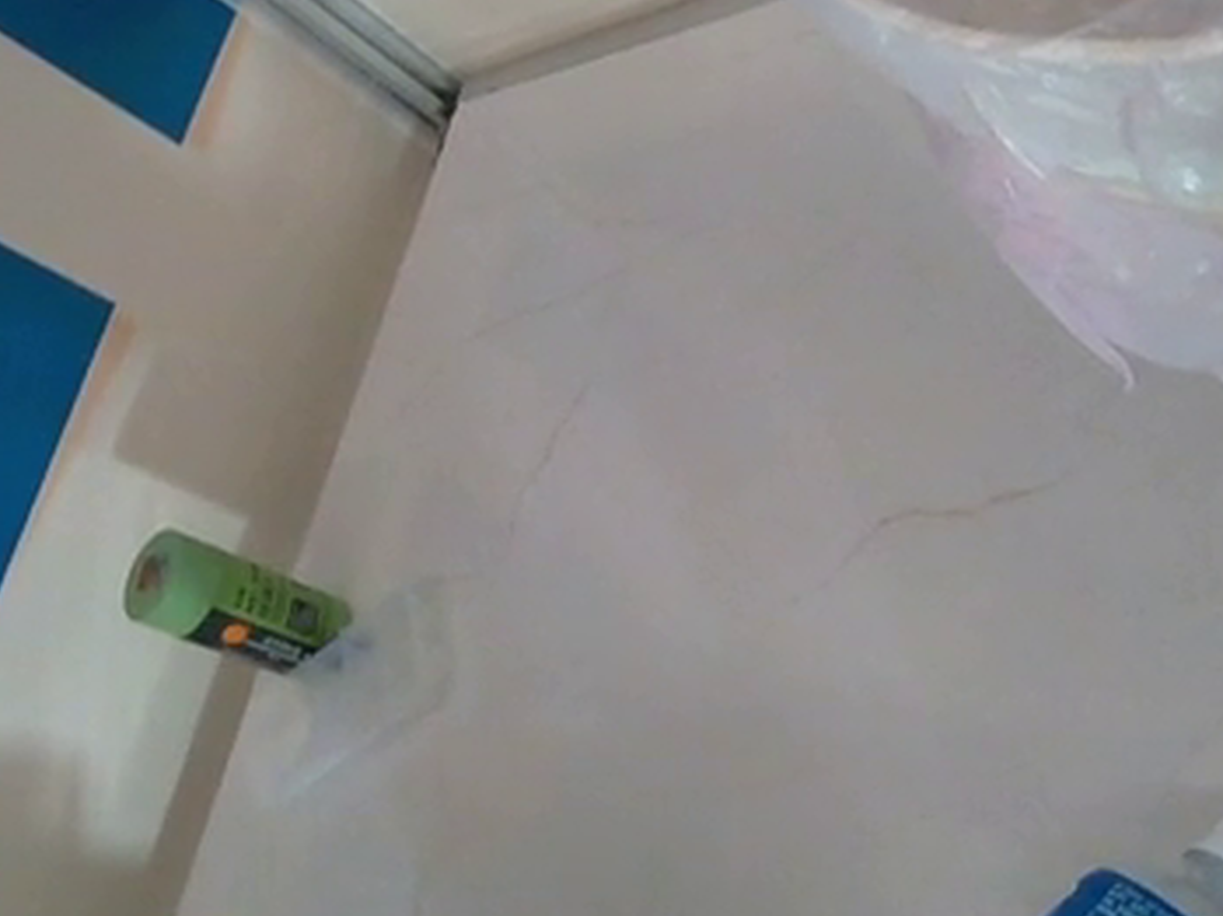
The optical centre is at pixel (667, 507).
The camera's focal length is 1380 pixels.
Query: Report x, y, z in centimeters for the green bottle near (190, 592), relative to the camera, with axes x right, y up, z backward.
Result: [-23.4, -4.2, -67.3]
